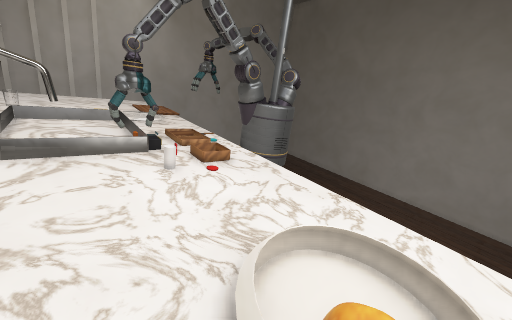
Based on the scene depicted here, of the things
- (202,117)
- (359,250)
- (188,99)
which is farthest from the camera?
(202,117)

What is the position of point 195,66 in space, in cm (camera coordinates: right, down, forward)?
(-100.7, -155.6, 376.4)

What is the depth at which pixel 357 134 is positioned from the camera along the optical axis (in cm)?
380.0

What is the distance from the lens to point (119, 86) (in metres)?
0.996

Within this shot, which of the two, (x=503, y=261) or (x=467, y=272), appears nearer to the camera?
(x=467, y=272)

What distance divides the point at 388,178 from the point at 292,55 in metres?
3.056

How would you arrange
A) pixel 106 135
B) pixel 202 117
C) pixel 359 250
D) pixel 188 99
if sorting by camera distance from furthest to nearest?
pixel 202 117 → pixel 188 99 → pixel 106 135 → pixel 359 250

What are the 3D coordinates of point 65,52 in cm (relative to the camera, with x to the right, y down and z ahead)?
(-232.3, -131.1, 275.8)

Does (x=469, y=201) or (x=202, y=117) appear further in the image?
(x=202, y=117)

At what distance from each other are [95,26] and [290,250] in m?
3.613

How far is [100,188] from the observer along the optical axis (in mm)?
644

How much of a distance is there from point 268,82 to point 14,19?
371.8 centimetres

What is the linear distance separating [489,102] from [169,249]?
3.636m

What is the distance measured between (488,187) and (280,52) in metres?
3.007

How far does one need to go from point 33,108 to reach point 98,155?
76.3 centimetres

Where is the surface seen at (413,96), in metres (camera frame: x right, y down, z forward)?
(2.186, -0.881, 3.138)

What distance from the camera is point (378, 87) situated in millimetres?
3482

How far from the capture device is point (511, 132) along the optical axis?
246.5 cm

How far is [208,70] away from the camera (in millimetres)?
1925

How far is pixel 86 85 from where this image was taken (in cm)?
297.9

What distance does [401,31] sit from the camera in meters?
3.185

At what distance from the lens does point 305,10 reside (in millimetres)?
4398

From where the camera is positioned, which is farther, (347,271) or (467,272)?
(467,272)
